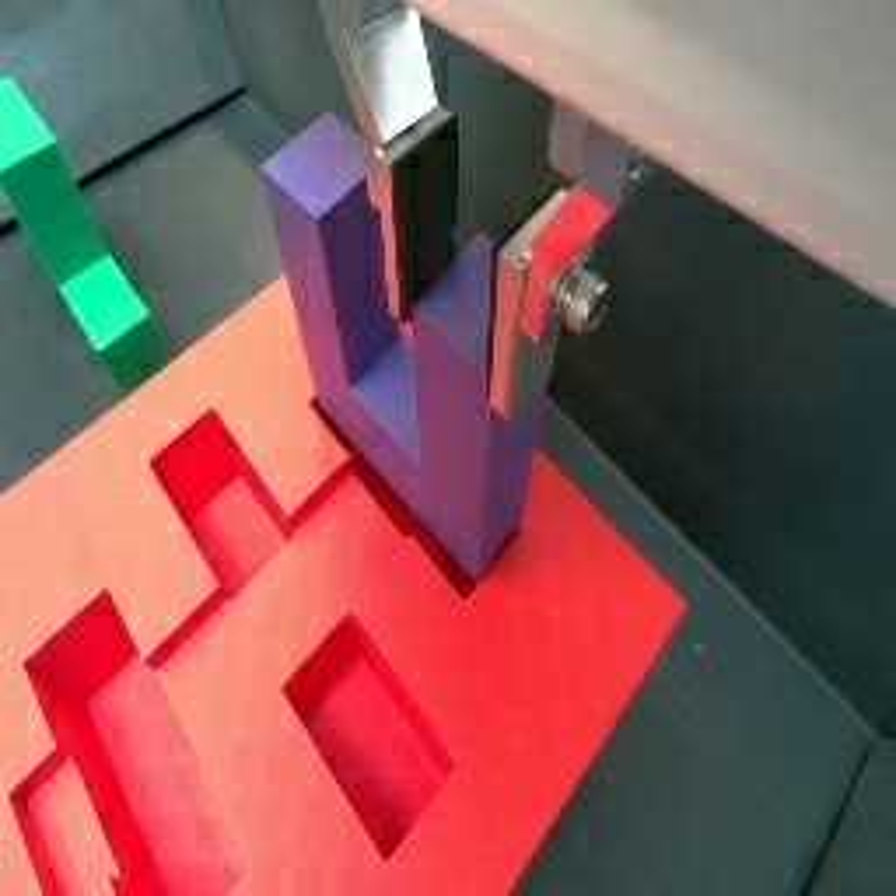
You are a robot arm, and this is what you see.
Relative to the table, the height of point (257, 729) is 5.4 cm.
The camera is 26.1 cm above the table.
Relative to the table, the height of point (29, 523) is 5.3 cm.
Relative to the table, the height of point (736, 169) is 22.2 cm.
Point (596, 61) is 22.3 cm above the table.
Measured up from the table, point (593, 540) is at 5.4 cm.
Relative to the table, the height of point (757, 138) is 22.5 cm.
